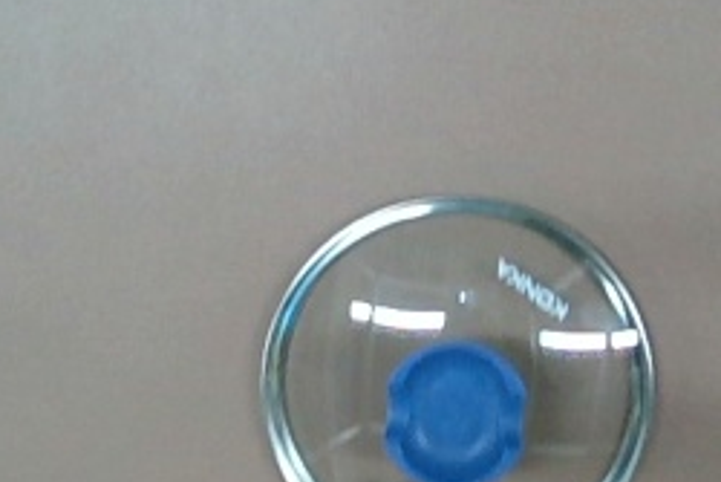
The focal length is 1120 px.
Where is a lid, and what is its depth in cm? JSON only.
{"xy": [457, 365], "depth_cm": 44.4}
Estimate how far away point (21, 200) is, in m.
0.487
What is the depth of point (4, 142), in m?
0.483
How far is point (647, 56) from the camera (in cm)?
47.7
